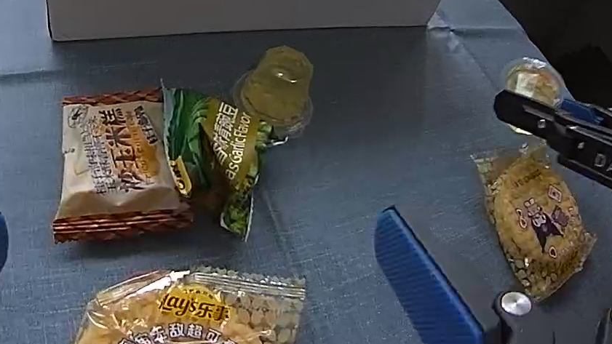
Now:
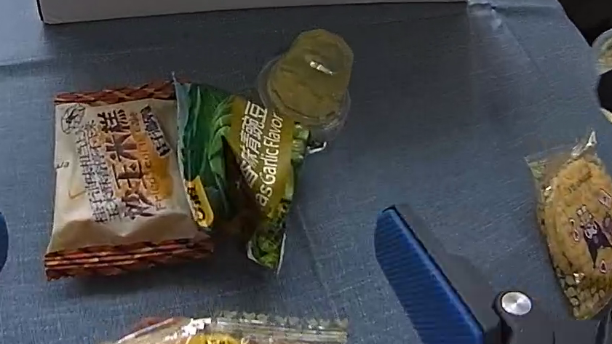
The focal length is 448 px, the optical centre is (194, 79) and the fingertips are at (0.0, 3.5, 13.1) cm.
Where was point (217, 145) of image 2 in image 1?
[194, 131]
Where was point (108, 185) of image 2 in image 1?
[107, 165]
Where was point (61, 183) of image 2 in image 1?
[68, 165]
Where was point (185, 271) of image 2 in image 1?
[169, 238]
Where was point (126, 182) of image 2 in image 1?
[122, 163]
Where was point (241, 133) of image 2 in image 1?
[215, 125]
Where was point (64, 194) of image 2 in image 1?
[70, 172]
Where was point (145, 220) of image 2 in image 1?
[136, 192]
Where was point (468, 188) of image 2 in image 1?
[420, 182]
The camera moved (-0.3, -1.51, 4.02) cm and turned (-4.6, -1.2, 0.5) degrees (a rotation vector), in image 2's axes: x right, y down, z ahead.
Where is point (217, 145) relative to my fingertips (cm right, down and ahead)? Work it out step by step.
Same point in image 1: (194, 131)
Lens distortion: small
With the camera's turn undone = (194, 131) rotated by (4.6, 1.2, -0.5) degrees = (204, 95)
Parallax in y = 95 − 145 = -50 px
Pixels from centre = 95 − 79 = 16 px
Depth = (focal length × move down − pixels from centre × move ahead) / parallax = (448 × (-1.51) − 16 × 4.02) / (-50) = (-676.48 − 64.32) / (-50) = -740.8 / (-50) = 14.8 cm
Right of the camera = (x − centre x) × depth / focal length = (217 − 194) × 14.8 / 448 = 0.8 cm
Down from the camera = (y − centre y) × depth / focal length = (145 − 79) × 14.8 / 448 = 2.2 cm
Offset = (right, down, depth) − fingertips = (0.8, 2.2, 14.8) − (0.0, 3.5, 13.1) = (0.8, -1.3, 1.7) cm
Between the fingers? no
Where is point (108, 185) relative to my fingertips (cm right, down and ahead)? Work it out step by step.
Same point in image 1: (107, 165)
Lens distortion: small
With the camera's turn undone = (107, 165) rotated by (4.6, 1.2, -0.5) degrees = (118, 129)
Parallax in y = 129 − 185 = -56 px
Pixels from centre = 129 − 79 = 50 px
Depth = (focal length × move down − pixels from centre × move ahead) / parallax = (448 × (-1.51) − 50 × 4.02) / (-56) = (-676.48 − 201) / (-56) = -877.48 / (-56) = 15.7 cm
Right of the camera = (x − centre x) × depth / focal length = (108 − 194) × 15.7 / 448 = -3.0 cm
Down from the camera = (y − centre y) × depth / focal length = (185 − 79) × 15.7 / 448 = 3.7 cm
Offset = (right, down, depth) − fingertips = (-3.0, 3.7, 15.7) − (0.0, 3.5, 13.1) = (-3.0, 0.2, 2.6) cm
Between the fingers? no
